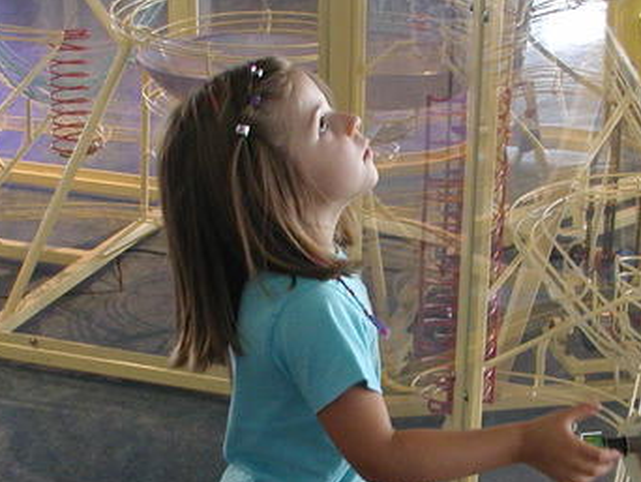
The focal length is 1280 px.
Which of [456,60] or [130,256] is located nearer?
[456,60]

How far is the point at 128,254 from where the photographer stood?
3.39m

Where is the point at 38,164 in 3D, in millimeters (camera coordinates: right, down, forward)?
(-788, -214, 3656)

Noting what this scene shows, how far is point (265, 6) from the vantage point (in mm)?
2584

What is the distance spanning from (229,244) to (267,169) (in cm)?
8

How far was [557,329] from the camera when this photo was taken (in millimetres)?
1411

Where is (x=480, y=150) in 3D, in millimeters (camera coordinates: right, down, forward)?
(192, -108, 1525)

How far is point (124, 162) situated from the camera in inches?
142

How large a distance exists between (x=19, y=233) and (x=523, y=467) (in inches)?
86.4

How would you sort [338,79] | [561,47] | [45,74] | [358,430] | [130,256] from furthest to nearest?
1. [130,256]
2. [45,74]
3. [338,79]
4. [561,47]
5. [358,430]

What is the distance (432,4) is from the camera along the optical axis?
70.4 inches

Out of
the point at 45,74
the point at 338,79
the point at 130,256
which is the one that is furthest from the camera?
the point at 130,256

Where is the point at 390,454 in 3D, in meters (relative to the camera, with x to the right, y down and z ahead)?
(0.06, 0.18, 1.05)

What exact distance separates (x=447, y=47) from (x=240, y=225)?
0.67 m

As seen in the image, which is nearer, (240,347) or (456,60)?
(240,347)

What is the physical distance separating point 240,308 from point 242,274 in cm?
3

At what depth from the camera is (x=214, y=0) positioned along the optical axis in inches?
104

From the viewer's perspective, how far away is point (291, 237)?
115cm

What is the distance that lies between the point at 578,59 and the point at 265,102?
0.32 m

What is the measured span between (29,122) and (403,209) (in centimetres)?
139

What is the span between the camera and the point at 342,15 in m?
2.20

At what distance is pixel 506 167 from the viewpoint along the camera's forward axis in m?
1.49
